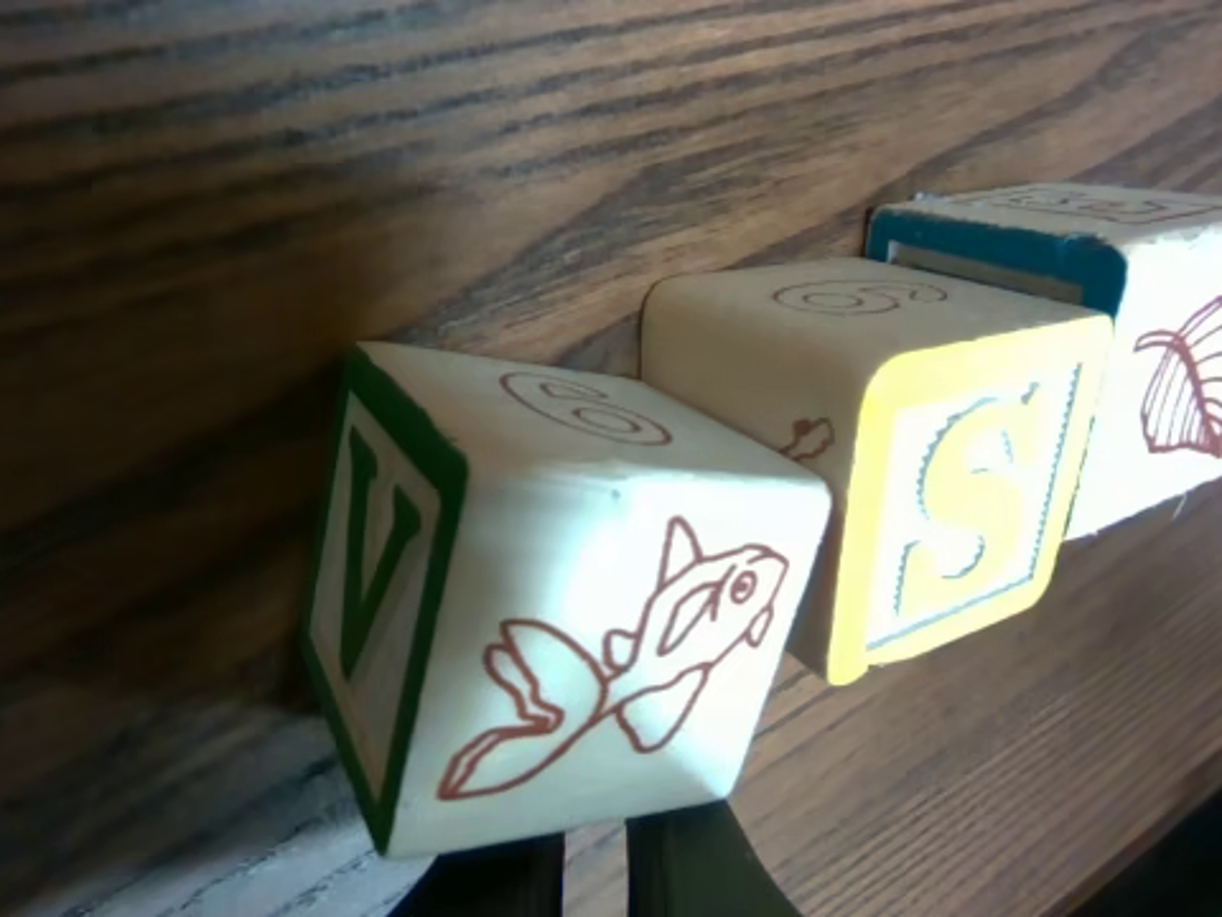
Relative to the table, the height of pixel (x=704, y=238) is 0.0cm.
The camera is 7.0cm above the table.
